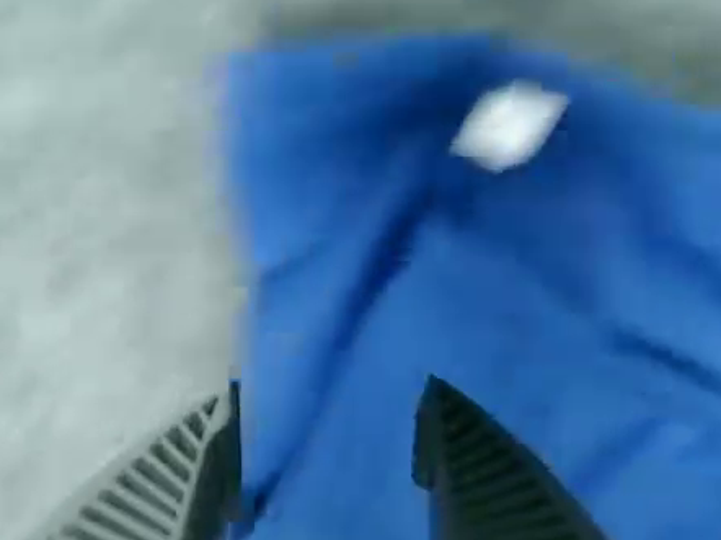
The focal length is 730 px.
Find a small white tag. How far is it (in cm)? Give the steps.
Position in the image: (514, 116)
Edge pixels: (485, 166), (532, 84)
Span in the image = √((532 - 485)² + (166 - 84)²) = 95 px
Physical span ≈ 2.3 cm
Distance from the camera = focal length · physical span / span in the image = 730 · 2.3 / 95 = 17.7 cm
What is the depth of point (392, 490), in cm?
21.2
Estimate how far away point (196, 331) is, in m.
0.201
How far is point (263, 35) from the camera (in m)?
0.184
